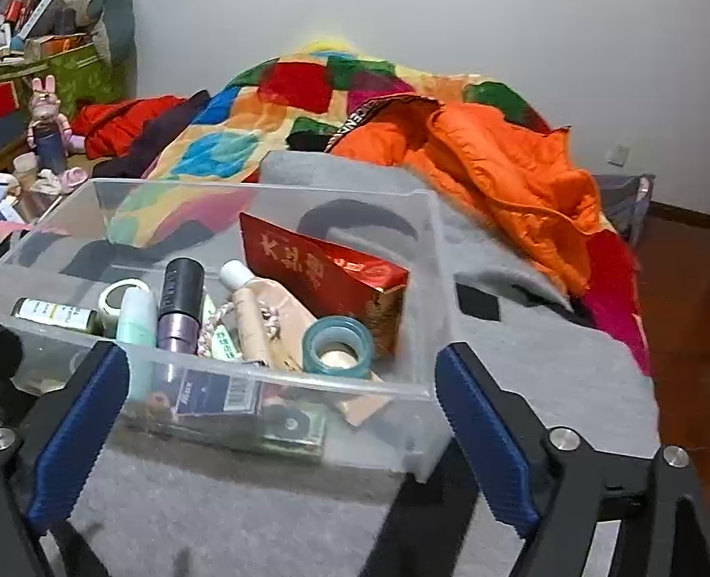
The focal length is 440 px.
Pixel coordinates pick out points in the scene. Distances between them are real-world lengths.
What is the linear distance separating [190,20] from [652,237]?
2.274 m

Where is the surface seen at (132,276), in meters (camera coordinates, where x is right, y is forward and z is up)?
(-0.176, 0.316, 0.006)

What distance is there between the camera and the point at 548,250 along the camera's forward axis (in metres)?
0.455

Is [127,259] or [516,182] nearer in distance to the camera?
[127,259]

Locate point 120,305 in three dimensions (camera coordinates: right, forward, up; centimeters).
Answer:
(-14.8, 25.1, -1.4)

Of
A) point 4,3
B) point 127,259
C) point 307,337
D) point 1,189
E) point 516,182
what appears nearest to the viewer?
point 307,337

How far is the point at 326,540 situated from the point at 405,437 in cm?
6.1

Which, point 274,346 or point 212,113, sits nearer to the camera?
point 274,346

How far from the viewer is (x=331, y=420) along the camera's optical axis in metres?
0.181

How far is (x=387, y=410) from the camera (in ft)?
0.563

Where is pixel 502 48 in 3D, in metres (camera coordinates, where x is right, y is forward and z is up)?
(0.619, 1.465, 0.901)

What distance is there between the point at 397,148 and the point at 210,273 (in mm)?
324

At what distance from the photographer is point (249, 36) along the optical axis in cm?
155.0

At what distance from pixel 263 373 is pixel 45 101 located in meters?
1.248

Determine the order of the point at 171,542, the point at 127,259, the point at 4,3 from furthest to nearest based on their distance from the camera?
the point at 4,3, the point at 127,259, the point at 171,542

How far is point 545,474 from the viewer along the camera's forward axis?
0.242 ft

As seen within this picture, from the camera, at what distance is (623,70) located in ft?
4.621

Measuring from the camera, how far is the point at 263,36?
154.6 cm

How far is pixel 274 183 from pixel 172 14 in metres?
1.625

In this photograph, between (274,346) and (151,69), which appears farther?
(151,69)

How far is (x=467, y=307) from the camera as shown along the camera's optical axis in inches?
12.71

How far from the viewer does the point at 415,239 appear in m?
0.297

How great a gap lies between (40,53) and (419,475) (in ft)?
6.161
